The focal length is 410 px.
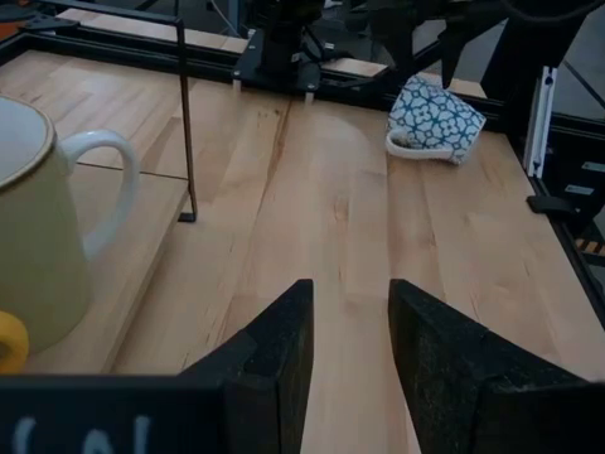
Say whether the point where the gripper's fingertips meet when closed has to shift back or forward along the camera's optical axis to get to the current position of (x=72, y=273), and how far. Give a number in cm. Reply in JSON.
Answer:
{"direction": "forward", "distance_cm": 12.1}

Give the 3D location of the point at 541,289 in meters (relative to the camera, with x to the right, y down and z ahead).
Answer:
(0.235, 0.061, 0.387)

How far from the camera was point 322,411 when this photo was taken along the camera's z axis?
27.8 centimetres

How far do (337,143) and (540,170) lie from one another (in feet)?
0.926

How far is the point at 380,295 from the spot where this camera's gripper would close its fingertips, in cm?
25.8

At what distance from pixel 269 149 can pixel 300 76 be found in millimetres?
171

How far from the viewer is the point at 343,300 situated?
349 millimetres

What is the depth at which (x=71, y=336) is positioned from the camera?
24.8cm

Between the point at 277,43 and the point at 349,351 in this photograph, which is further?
the point at 277,43

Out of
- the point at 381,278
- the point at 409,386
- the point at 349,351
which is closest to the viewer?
the point at 409,386

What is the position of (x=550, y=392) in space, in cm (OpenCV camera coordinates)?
(2.8, 1.9, 4.4)

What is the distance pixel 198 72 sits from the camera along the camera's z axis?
61.2 cm

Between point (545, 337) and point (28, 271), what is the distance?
0.381 m

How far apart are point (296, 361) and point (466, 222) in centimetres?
41.9

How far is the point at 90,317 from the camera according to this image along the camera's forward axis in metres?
0.259

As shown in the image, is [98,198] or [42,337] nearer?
[42,337]

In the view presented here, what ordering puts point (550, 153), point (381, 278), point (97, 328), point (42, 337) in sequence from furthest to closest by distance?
point (550, 153) > point (381, 278) > point (97, 328) > point (42, 337)

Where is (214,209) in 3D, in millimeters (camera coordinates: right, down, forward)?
(-87, -17, 412)

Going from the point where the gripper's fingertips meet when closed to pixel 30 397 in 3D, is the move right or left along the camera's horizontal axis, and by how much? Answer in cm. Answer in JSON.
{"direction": "left", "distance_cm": 3.8}

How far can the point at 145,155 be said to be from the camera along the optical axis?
46.0 cm

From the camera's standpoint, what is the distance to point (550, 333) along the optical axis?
35.0 cm

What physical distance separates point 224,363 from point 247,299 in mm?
279

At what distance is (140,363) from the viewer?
0.940 ft

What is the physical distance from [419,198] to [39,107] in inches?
18.34

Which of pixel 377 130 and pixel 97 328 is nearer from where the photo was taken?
pixel 97 328

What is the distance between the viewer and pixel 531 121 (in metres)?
0.561

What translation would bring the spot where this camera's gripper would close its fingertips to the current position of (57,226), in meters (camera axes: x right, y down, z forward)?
(-0.135, -0.020, 0.094)
